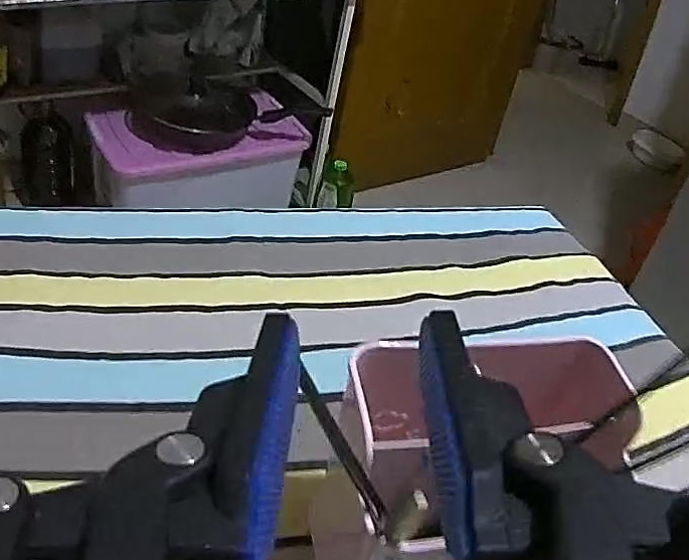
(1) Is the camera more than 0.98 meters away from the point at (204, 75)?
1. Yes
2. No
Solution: 1
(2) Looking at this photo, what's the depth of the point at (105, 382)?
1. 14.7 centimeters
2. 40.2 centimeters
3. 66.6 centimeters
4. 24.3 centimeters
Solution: 2
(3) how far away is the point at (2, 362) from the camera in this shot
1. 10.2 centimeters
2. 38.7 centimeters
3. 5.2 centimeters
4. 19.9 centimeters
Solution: 2
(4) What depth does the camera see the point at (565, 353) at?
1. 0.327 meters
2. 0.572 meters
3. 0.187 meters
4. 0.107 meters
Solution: 1
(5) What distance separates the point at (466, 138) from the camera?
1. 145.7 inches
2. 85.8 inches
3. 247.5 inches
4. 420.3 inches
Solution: 2
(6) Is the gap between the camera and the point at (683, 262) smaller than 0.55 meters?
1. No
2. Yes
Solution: 1
